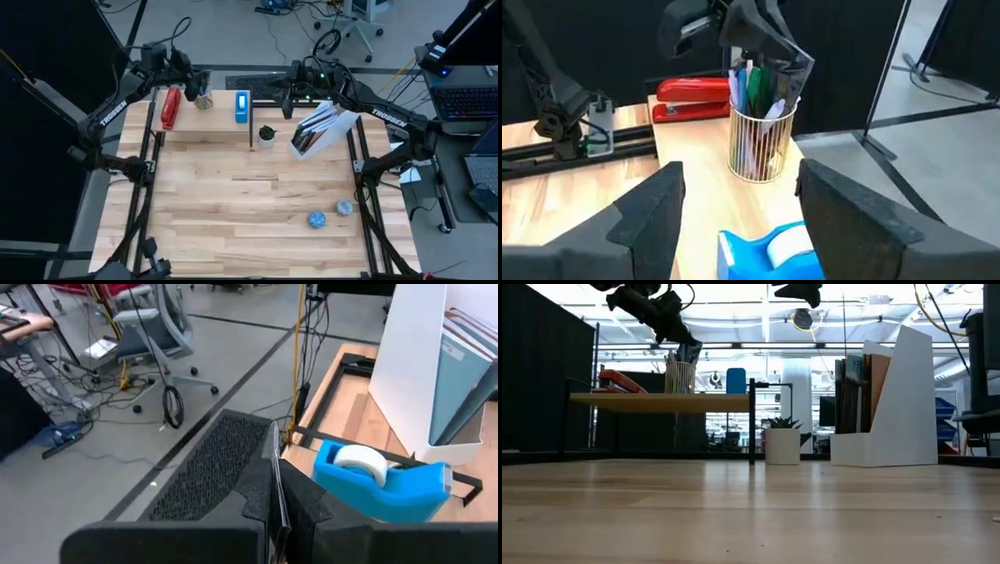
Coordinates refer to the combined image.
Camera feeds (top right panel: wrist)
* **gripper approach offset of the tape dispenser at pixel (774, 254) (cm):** 14.3
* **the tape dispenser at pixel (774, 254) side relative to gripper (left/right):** right
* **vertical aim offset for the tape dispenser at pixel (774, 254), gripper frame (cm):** down by 16.7
